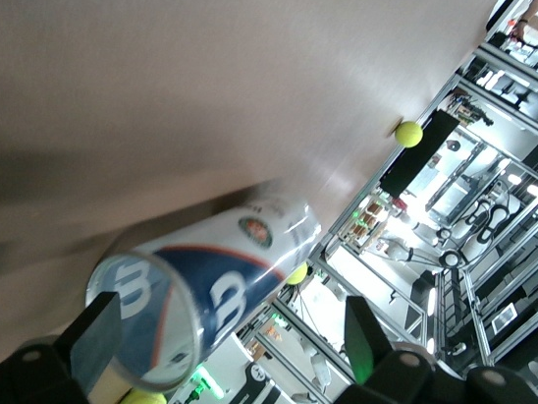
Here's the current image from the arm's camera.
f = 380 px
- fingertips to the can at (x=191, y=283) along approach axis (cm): 2.7
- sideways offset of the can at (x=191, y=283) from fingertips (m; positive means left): 0.023
